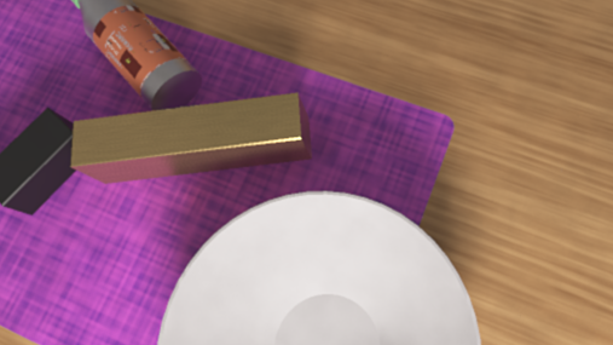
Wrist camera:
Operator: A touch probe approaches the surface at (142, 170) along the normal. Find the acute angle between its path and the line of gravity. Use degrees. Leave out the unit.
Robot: 90
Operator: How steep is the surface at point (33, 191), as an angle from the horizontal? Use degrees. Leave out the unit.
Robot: 90
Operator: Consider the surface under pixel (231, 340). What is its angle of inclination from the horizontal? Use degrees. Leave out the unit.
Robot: 40
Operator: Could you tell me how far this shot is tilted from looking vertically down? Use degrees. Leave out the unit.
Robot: 17
